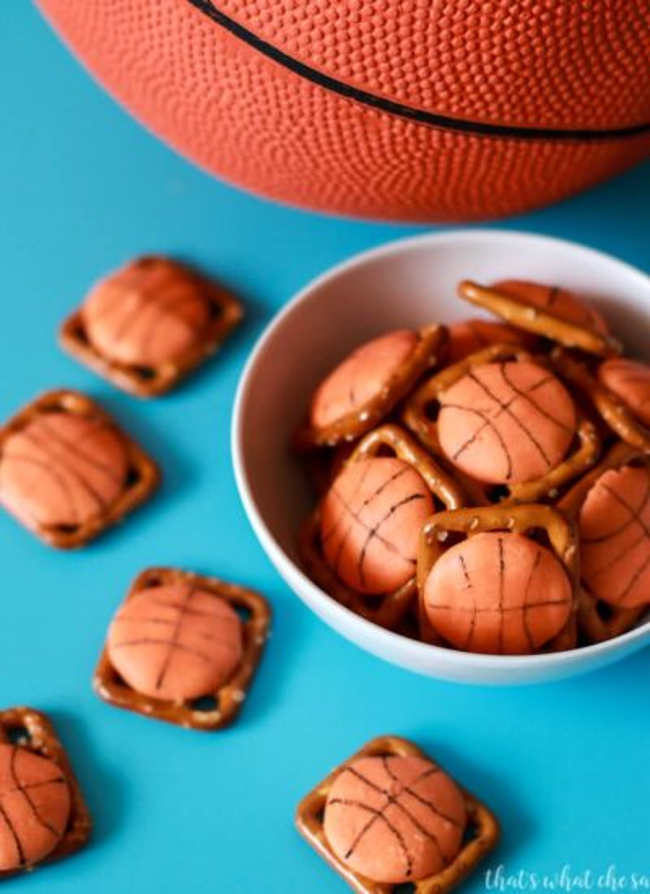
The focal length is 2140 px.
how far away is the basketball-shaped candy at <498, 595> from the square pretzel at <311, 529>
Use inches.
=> 1.8
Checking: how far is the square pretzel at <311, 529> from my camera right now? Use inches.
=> 16.1
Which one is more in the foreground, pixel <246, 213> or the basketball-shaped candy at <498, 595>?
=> basketball-shaped candy at <498, 595>
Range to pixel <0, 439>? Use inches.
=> 17.6
